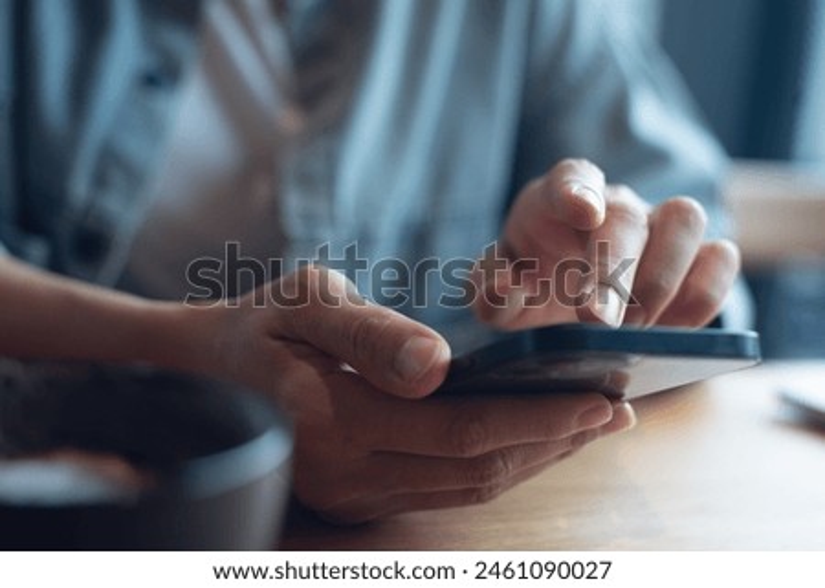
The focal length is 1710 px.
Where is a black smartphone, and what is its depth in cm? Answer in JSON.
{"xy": [600, 361], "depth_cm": 63.7}
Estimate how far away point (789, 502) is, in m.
0.778
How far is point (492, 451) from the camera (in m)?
0.725
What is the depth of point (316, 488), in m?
0.738
